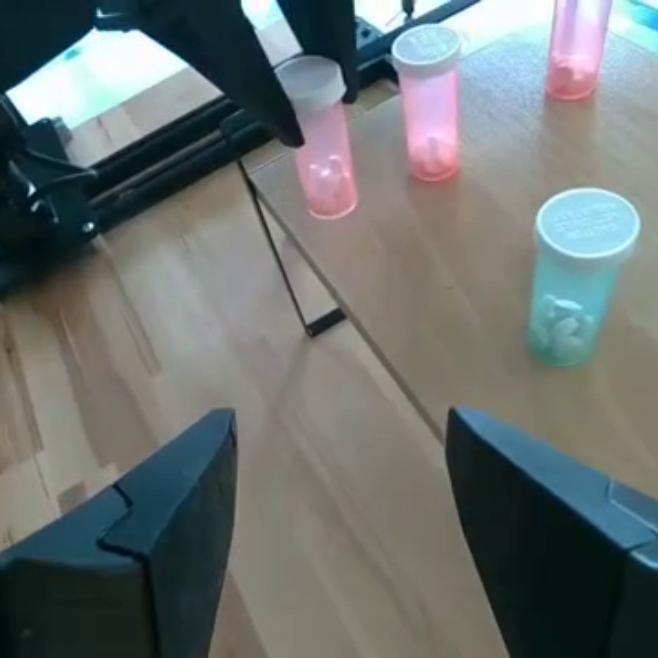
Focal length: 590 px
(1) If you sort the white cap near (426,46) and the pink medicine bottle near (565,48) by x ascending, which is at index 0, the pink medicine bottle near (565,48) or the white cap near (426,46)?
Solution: the white cap
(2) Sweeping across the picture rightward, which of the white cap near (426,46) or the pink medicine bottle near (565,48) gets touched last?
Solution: the pink medicine bottle
